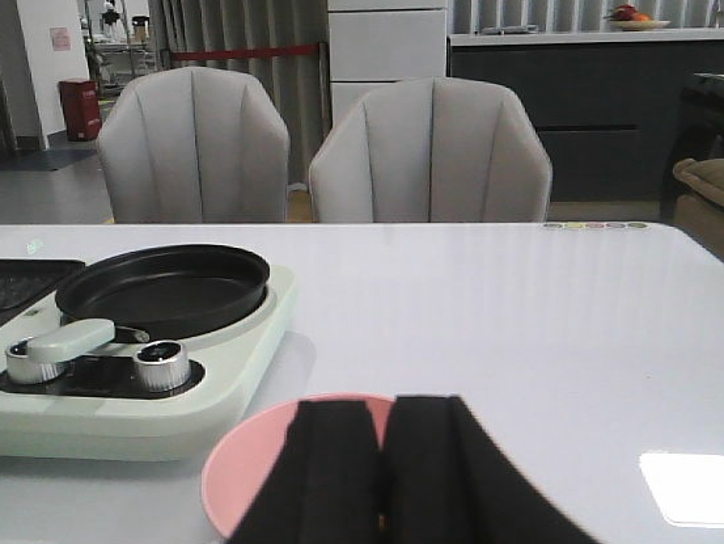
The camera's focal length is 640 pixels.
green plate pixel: Not visible.
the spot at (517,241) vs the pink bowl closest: The pink bowl.
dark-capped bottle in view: No.
